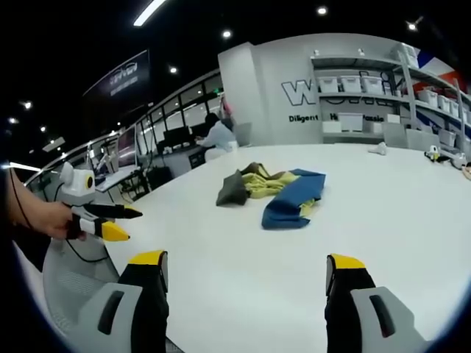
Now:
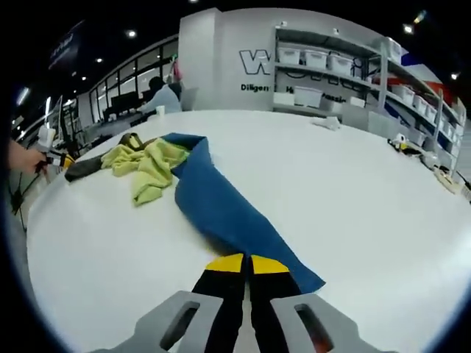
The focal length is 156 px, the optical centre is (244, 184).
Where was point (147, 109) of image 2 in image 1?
[206, 143]
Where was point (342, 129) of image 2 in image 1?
[391, 152]
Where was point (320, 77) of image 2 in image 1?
[358, 100]
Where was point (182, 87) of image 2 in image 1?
[233, 121]
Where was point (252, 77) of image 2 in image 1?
[298, 108]
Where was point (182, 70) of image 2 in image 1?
[231, 105]
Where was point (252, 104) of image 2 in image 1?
[302, 135]
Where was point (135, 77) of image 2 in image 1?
[180, 112]
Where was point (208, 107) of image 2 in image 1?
[261, 140]
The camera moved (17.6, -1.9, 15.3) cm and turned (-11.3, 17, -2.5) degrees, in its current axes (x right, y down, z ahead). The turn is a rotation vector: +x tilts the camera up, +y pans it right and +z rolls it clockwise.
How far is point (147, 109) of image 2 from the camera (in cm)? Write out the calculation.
Match in image 1: (206, 143)
Lens distortion: too large to triangulate
Depth by eye ~ 169.4 cm
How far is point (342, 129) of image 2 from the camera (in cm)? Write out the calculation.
Match in image 1: (391, 152)
Lens distortion: too large to triangulate
Depth by eye ~ 63.6 cm
